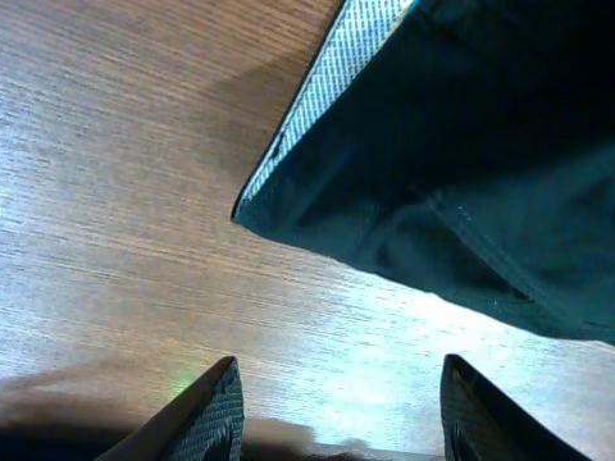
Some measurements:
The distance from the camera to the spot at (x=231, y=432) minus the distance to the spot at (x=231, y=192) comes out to -3.2 in.
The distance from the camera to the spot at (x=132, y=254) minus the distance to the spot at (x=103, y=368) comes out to -1.4 in.
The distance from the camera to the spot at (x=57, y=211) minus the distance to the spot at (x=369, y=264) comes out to 0.9 in.
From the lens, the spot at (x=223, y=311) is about 8.1 in away.
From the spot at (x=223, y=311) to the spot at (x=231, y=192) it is 2.6 in.
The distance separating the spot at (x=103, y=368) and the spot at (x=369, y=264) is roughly 6.2 in.
